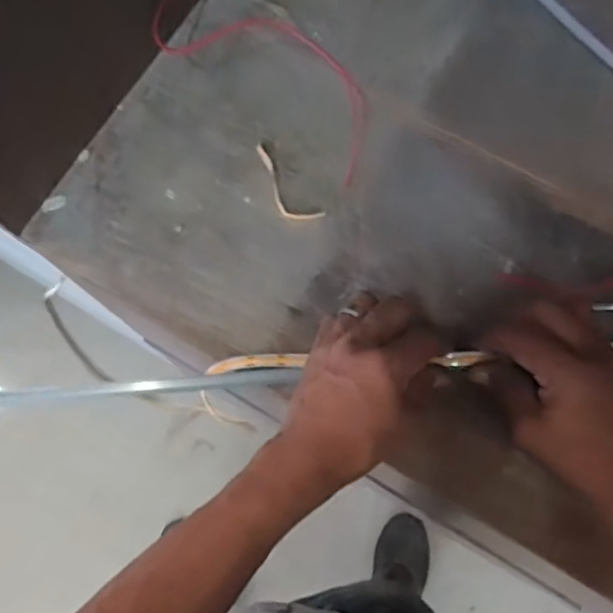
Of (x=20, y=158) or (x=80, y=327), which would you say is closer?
(x=20, y=158)

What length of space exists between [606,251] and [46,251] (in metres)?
0.442

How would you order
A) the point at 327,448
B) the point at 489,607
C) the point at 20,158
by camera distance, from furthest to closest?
the point at 489,607, the point at 20,158, the point at 327,448

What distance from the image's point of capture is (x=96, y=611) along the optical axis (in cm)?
32.8

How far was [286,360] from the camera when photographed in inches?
17.54

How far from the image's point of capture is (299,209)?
0.487 m

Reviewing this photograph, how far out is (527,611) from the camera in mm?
1233

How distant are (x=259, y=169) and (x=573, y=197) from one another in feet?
0.837

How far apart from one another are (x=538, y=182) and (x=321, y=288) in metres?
0.199

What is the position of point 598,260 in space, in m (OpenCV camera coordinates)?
(0.227, -0.036, 0.473)

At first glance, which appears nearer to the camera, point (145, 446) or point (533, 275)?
point (533, 275)

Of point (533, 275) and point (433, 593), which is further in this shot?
point (433, 593)

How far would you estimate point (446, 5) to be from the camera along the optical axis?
1.768ft

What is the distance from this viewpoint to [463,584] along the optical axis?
1.267 meters

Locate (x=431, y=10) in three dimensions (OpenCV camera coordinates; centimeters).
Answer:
(11.1, -26.2, 53.8)

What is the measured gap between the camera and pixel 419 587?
122.1 cm

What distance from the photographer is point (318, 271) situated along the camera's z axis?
476mm

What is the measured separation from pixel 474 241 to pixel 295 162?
15.8 cm

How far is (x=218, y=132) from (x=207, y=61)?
2.72 inches

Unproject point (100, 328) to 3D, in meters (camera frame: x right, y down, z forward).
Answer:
(-0.434, 0.046, 1.283)

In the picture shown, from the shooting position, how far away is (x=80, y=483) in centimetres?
133.8

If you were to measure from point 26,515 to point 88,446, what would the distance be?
12.64 inches

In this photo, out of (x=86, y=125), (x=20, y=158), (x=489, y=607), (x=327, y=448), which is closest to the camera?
(x=327, y=448)
